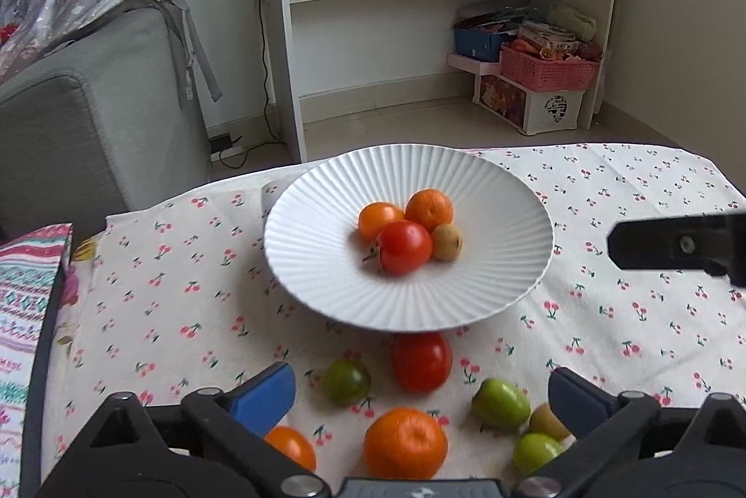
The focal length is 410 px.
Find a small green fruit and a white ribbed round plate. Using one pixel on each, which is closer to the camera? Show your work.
Small green fruit: pixel (502, 405), depth ≈ 21.2 cm
White ribbed round plate: pixel (315, 253), depth ≈ 28.3 cm
Comparison: 21.2 < 28.3
Answer: small green fruit
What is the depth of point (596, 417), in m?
0.100
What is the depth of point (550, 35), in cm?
100.8
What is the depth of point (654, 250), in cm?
11.8
